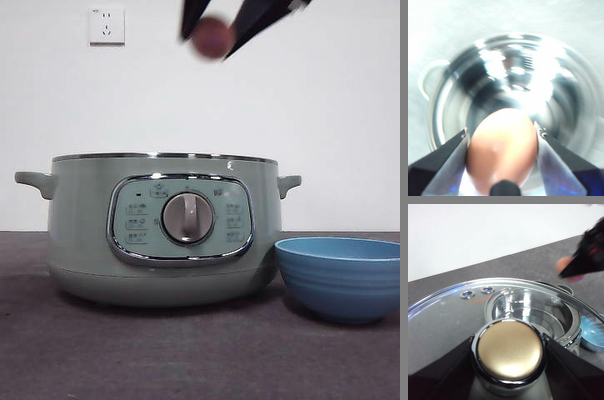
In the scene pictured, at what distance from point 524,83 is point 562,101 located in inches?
3.09

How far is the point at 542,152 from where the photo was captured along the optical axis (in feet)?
0.398

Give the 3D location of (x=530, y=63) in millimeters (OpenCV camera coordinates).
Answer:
(39, -56, 300)

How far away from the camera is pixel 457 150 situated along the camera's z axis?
105 mm

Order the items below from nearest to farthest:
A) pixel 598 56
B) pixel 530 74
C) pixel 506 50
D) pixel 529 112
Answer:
pixel 506 50 < pixel 530 74 < pixel 529 112 < pixel 598 56

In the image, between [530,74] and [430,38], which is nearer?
[530,74]

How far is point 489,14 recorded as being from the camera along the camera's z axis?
0.478 meters

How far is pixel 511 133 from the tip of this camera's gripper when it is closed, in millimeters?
22

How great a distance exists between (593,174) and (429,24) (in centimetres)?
52.5

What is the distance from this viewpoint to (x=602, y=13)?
44.1 centimetres

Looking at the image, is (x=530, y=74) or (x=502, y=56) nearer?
(x=502, y=56)

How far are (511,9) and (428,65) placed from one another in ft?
0.819

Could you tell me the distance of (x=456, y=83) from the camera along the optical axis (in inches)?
11.35

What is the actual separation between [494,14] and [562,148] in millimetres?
449

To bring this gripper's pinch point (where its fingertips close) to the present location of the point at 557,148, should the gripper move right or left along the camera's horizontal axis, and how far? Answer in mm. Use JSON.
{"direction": "right", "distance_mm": 31}

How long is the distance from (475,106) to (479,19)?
25.4 centimetres

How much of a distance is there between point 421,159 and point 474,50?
212 mm

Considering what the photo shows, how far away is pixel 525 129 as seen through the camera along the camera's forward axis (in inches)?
4.66

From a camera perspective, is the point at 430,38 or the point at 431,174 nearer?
the point at 431,174

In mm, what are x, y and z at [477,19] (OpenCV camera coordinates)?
(-73, -202, 475)

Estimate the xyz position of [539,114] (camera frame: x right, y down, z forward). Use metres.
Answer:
(0.065, 0.031, 0.354)

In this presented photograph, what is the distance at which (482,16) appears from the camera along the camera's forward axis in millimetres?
477

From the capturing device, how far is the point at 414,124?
39.5 cm

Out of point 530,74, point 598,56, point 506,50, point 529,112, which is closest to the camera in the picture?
point 506,50

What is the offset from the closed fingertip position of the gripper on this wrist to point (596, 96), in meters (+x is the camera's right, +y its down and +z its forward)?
(0.117, -0.027, 0.104)

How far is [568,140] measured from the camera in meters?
0.278

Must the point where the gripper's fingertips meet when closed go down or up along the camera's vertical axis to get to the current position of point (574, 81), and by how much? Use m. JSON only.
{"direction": "up", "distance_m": 0.050}
